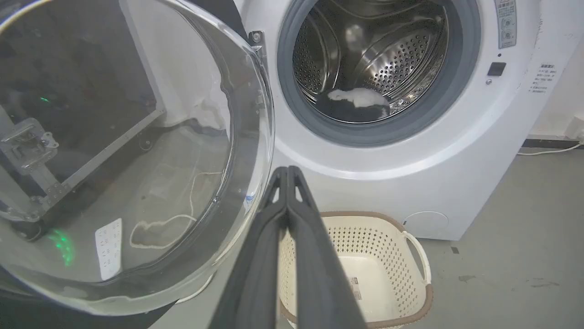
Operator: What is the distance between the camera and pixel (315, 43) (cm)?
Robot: 70.4 centimeters
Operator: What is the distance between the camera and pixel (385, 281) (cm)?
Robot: 54.6 centimeters
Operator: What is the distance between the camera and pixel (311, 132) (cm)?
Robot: 49.6 centimeters
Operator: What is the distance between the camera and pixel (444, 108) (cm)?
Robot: 41.3 centimeters
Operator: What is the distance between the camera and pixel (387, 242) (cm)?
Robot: 54.7 centimeters
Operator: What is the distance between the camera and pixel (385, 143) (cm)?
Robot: 48.0 centimeters
